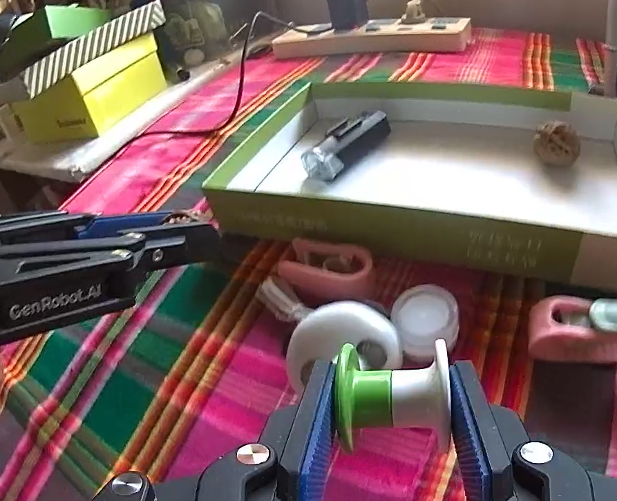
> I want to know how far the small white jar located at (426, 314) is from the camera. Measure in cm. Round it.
About 16 centimetres.
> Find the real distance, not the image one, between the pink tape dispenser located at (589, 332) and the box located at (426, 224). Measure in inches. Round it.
Best guess: 3 inches.
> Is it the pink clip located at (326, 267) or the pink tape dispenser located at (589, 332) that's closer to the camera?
The pink tape dispenser, by the look of it.
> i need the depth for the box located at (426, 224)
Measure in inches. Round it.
Somewhere near 7 inches.
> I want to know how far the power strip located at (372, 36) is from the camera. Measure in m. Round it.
I'd say 0.46 metres.
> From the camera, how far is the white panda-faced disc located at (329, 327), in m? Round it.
The depth is 0.16 metres.
